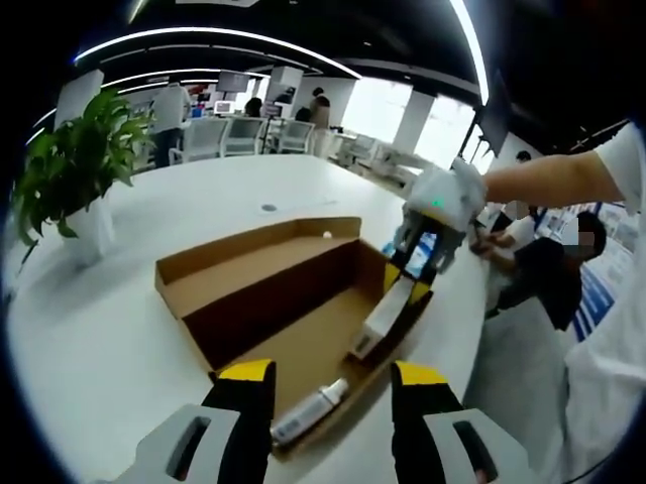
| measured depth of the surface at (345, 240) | 34.9 cm. |
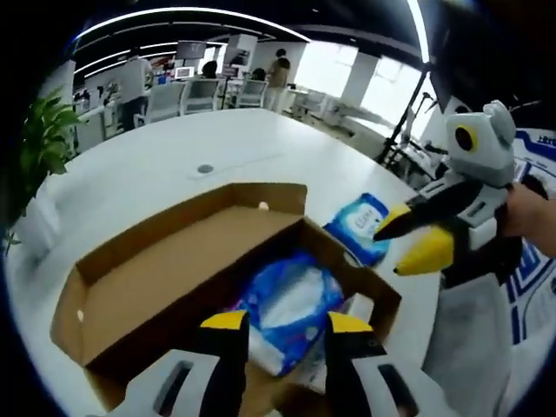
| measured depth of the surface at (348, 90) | 348.6 cm. |
